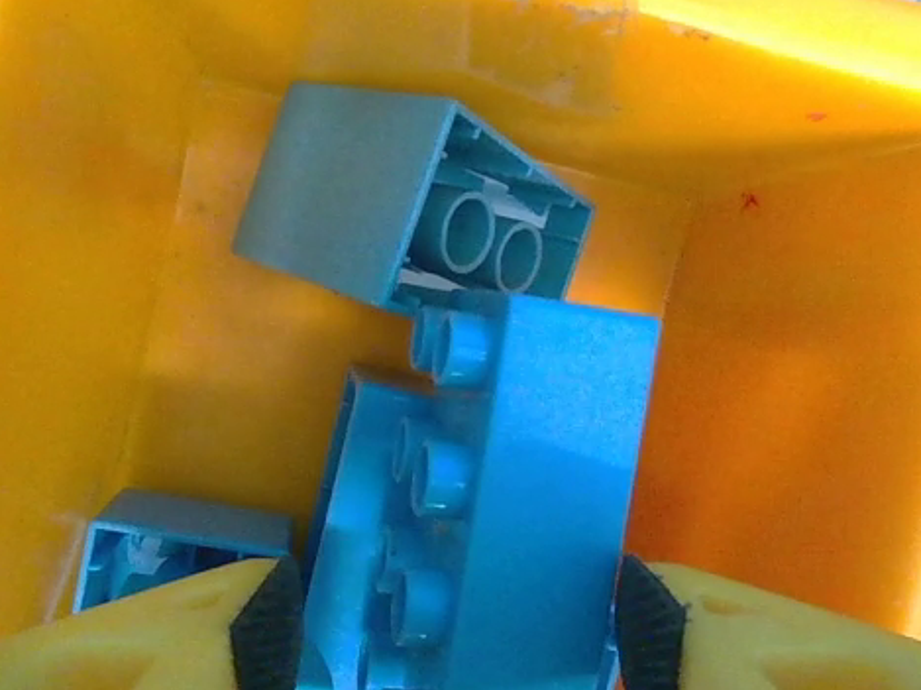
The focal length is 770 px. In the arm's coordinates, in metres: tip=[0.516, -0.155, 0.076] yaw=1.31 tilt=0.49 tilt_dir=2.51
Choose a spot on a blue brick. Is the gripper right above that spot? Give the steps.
Blue brick: at (395, 201)
Where the gripper would land: (460, 600)
Error right in the image ≈ -0.005 m
Error up in the image ≈ 0.051 m
Image right, in the arm's axes = (cos(yaw), sin(yaw)) = (cos(1.31), sin(1.31)) = (0.258, 0.966)
Image up, in the arm's axes = (-sin(yaw), cos(yaw)) = (-0.966, 0.258)
Move = error right * image right + error up * image up = -0.005 * (0.258, 0.966) + 0.051 * (-0.966, 0.258) = (-0.051, 0.008) m
New position = tip + move = (0.516, -0.155) + (-0.051, 0.008) = (0.465, -0.147) m
Distance to move = sqrt((-0.051)^2 + 0.008^2) = 0.052 m
Lined up (within 0.02 m)? 0.052 >= 0.02, so no
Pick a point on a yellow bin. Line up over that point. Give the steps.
Yellow bin: at (827, 168)
Where the gripper would land: (460, 600)
Error right in the image ≈ 0.054 m
Error up in the image ≈ 0.056 m
Image right, in the arm's axes = (cos(yaw), sin(yaw)) = (cos(1.31), sin(1.31)) = (0.258, 0.966)
Image up, in the arm's axes = (-sin(yaw), cos(yaw)) = (-0.966, 0.258)
Move = error right * image right + error up * image up = 0.054 * (0.258, 0.966) + 0.056 * (-0.966, 0.258) = (-0.040, 0.067) m
New position = tip + move = (0.516, -0.155) + (-0.040, 0.067) = (0.476, -0.088) m
Distance to move = sqrt((-0.040)^2 + 0.067^2) = 0.078 m
Lined up already (within 0.02 m)? 0.078 >= 0.02, so no
